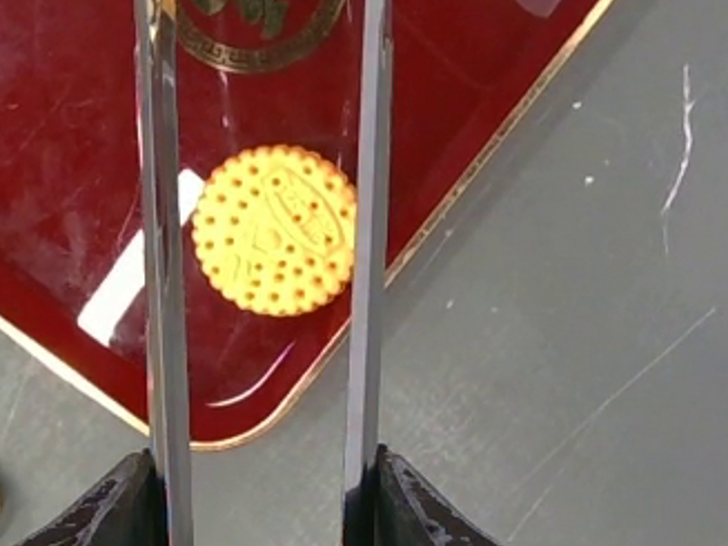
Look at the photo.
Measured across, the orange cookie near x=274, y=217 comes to 1.8 inches.
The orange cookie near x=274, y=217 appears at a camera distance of 9.5 inches.
